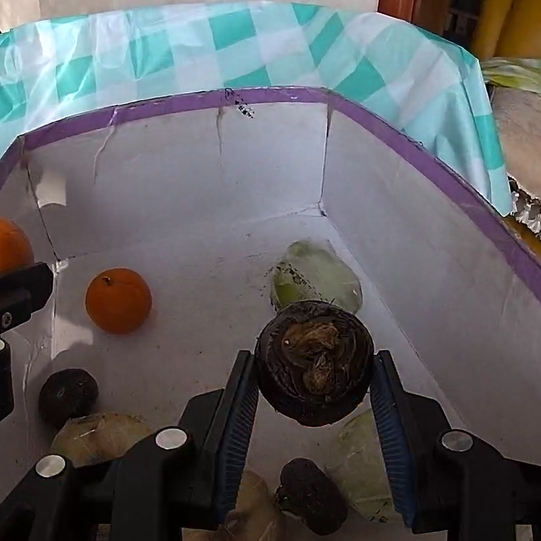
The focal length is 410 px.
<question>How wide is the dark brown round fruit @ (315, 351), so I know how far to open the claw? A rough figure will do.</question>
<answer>About 3 centimeters, judging by the image.</answer>
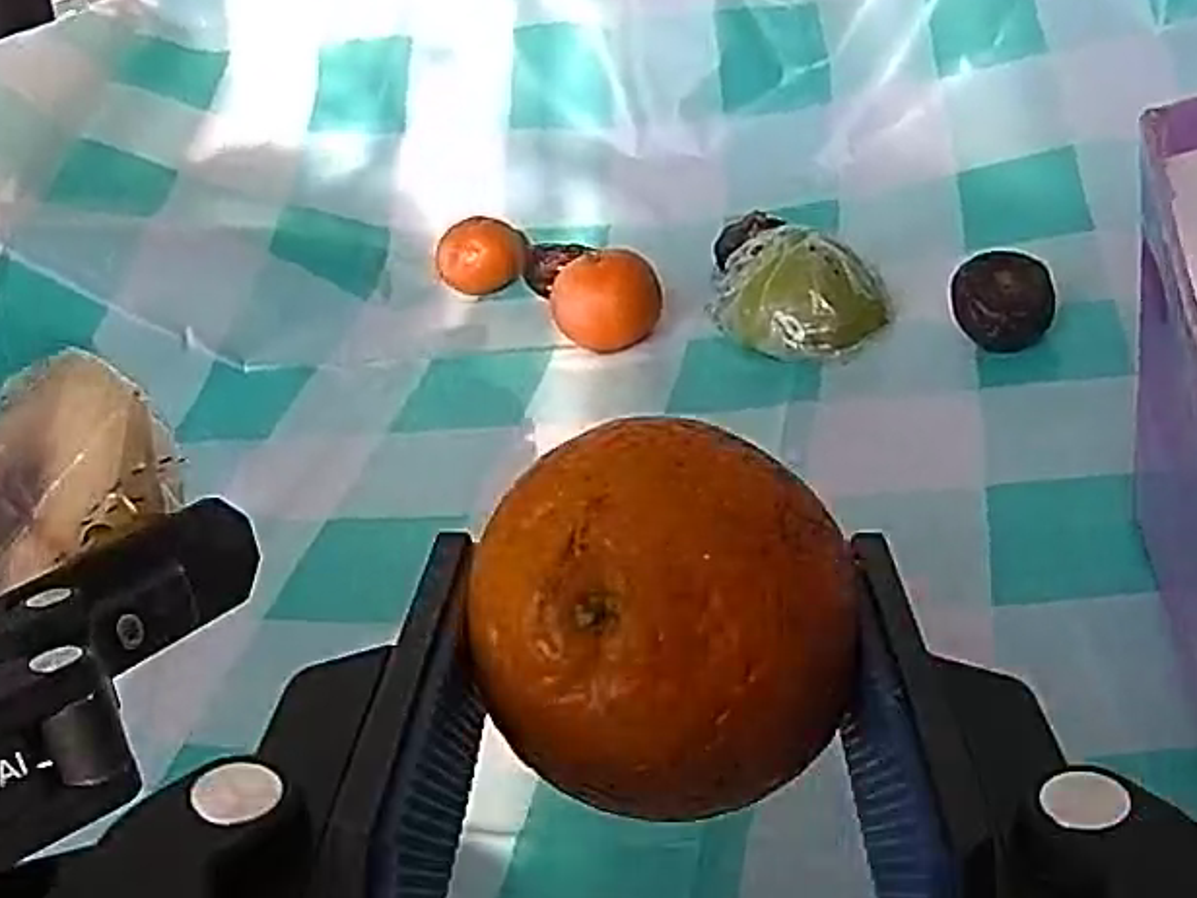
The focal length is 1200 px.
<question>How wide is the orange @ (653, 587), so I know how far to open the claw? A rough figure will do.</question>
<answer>About 3 centimeters, judging by the image.</answer>
